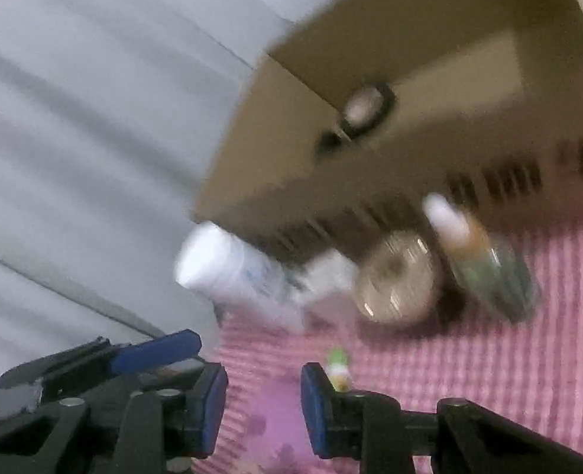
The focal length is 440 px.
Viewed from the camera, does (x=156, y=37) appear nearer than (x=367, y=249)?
No

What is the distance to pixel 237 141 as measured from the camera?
386 millimetres

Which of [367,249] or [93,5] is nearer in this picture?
[367,249]

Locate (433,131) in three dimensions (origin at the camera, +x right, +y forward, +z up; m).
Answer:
(0.058, 0.172, 0.044)

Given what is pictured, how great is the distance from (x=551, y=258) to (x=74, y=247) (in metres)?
1.107

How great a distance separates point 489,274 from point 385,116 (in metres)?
0.232

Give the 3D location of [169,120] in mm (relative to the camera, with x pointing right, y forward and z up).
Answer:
(-355, 1244, 349)

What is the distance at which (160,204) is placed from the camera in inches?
48.09

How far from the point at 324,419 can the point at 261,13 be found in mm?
1408

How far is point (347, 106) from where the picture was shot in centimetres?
41.2

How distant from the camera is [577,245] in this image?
0.198 metres

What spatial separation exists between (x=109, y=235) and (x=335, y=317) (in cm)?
98.5

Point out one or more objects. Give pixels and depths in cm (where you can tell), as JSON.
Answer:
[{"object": "cardboard box", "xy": [473, 173], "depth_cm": 18.8}, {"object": "tape roll", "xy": [364, 107], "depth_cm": 39.1}, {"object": "flowered pink bowl", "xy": [260, 448]}, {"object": "white bottle", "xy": [233, 275], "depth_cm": 30.7}]

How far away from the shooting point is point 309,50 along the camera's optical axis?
15.54 inches

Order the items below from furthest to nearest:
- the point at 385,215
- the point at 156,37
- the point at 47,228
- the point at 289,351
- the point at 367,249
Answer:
the point at 156,37 → the point at 47,228 → the point at 289,351 → the point at 367,249 → the point at 385,215

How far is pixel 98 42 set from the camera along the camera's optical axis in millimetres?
1123

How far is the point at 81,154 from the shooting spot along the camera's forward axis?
1098mm

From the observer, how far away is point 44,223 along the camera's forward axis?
101.6cm
